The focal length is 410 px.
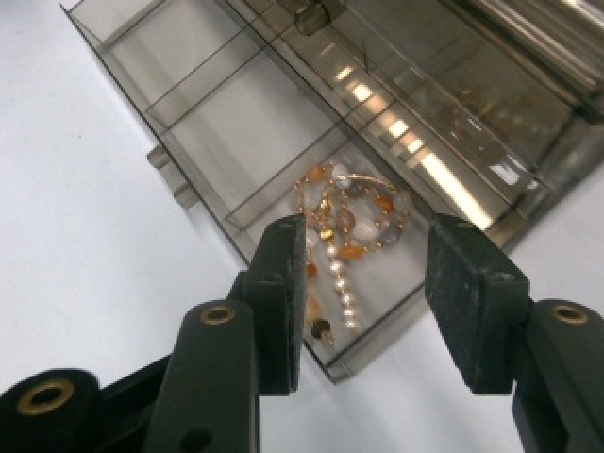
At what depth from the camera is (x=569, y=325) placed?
2.52 inches

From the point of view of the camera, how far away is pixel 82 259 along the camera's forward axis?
205 mm

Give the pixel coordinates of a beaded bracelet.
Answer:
[346, 231]

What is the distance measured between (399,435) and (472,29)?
0.440 ft

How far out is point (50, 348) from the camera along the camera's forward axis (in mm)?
195

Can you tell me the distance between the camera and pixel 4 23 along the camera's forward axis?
27.1 centimetres

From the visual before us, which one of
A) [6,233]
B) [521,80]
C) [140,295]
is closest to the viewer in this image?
[521,80]

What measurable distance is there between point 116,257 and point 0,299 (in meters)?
0.06

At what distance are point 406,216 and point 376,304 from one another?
0.04 meters

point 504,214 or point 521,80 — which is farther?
point 504,214

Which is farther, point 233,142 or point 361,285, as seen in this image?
point 233,142

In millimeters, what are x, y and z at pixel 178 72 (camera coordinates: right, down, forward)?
(-65, -82, 223)

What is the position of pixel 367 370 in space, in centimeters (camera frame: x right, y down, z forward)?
(2.5, 5.6, 15.6)

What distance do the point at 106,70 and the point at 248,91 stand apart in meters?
0.09

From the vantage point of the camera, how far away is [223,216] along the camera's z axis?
0.19m

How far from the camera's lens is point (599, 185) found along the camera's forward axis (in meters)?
0.15

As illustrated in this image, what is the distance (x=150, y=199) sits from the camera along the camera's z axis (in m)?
0.20

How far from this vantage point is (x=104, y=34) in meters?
0.24
